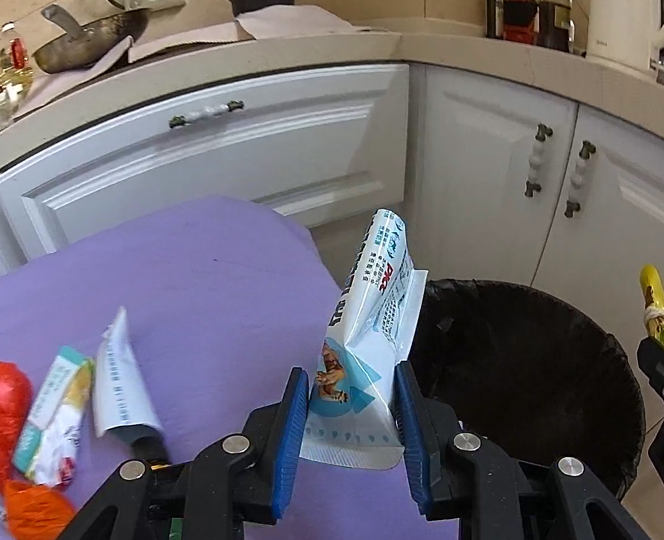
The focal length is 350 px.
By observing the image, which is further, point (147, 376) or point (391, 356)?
point (147, 376)

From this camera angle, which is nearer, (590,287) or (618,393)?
(618,393)

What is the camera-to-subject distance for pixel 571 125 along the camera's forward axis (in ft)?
1.211

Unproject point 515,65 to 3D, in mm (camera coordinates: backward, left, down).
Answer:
(-391, -258, -301)

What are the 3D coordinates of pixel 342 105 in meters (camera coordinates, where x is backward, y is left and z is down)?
(-0.583, -0.016, -0.297)

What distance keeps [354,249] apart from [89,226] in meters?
0.595

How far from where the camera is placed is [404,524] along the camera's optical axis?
0.114 metres

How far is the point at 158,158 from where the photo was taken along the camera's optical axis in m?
0.489

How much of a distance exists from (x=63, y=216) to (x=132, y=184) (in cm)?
13.8

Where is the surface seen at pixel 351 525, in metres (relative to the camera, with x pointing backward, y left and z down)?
(-0.117, -0.007, 0.105)

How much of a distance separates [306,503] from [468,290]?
0.907 ft

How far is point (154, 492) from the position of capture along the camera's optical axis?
0.199ft

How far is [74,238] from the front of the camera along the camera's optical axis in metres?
0.477

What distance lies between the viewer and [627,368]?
230 mm

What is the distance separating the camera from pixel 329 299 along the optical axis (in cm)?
22.9

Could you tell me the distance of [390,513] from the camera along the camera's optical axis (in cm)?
11.9

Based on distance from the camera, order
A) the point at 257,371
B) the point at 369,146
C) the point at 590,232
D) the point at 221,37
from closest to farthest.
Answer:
the point at 257,371
the point at 590,232
the point at 221,37
the point at 369,146

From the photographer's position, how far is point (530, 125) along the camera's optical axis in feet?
1.430

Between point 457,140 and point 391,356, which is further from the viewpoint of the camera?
point 457,140

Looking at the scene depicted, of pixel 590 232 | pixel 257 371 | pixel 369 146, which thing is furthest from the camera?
pixel 369 146

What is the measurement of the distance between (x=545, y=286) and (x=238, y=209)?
492 mm

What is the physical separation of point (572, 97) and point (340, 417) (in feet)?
1.543

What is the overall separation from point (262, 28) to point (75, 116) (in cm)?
35.9
